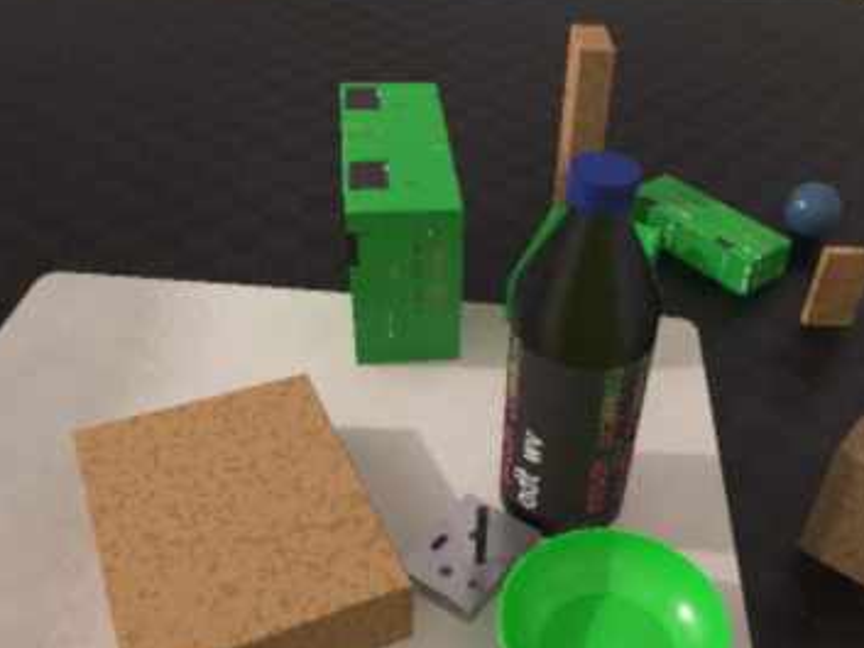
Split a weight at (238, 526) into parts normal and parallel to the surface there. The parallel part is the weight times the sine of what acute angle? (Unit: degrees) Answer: 0 degrees.
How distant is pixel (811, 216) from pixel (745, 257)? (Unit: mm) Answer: 93 mm.
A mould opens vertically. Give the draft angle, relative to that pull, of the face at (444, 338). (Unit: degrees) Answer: 0 degrees.
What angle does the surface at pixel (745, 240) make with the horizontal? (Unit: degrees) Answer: 1 degree.
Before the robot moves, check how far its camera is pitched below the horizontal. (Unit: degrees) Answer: 37 degrees.
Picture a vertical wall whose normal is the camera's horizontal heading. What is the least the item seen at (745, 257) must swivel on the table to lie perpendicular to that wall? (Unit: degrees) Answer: 38 degrees.
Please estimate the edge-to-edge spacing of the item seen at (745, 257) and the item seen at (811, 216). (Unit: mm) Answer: 43 mm.
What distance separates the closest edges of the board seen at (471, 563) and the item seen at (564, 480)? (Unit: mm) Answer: 4 mm.
